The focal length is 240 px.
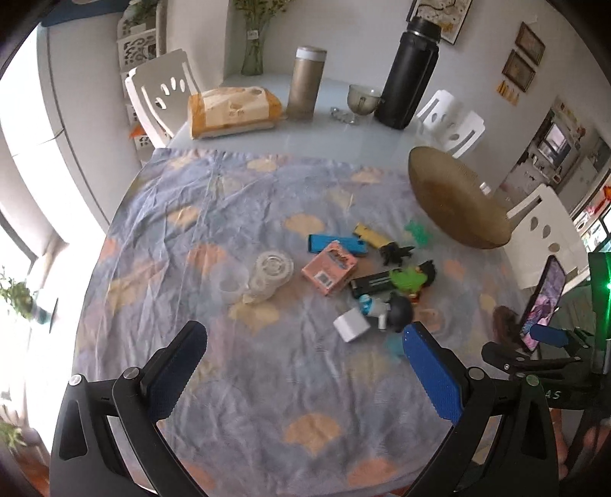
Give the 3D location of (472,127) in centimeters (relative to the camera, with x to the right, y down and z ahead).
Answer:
(61.5, -46.9, 59.4)

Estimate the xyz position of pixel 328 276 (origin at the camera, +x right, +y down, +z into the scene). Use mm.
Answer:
(29, 24, 266)

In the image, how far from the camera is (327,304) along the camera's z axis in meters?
0.270

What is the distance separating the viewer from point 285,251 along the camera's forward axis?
0.300 meters

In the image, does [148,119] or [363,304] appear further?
[148,119]

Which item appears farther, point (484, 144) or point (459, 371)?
point (484, 144)

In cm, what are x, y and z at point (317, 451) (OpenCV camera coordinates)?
(1.4, 19.6, 17.6)

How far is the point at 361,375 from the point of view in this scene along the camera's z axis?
0.229 metres

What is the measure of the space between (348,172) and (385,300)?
253mm

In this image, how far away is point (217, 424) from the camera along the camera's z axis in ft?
0.573

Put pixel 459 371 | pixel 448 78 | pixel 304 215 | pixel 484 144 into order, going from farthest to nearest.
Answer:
pixel 484 144
pixel 448 78
pixel 304 215
pixel 459 371

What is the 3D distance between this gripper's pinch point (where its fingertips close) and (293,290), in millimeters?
142

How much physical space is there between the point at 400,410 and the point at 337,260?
0.196 metres

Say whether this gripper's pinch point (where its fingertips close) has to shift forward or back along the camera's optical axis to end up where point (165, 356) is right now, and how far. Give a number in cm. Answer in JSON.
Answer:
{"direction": "back", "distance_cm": 5.6}

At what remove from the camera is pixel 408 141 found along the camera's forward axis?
0.586m

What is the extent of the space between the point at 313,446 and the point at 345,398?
63 mm

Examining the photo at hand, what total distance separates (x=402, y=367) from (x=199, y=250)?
28.7cm

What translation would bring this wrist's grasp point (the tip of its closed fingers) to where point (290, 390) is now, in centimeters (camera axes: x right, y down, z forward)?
(-1.3, 10.1, 7.9)

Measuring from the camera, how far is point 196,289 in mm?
249

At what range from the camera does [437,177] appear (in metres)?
0.447

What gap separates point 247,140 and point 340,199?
0.232 metres

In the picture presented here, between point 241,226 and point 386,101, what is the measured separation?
0.590 meters

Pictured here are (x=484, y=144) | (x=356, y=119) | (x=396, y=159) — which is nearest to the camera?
(x=396, y=159)

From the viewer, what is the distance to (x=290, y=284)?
0.906 ft

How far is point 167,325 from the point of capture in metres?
0.218

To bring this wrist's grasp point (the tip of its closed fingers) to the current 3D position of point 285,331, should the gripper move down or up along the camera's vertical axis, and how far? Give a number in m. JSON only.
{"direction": "down", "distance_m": 0.046}

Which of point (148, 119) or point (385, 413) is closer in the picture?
point (385, 413)
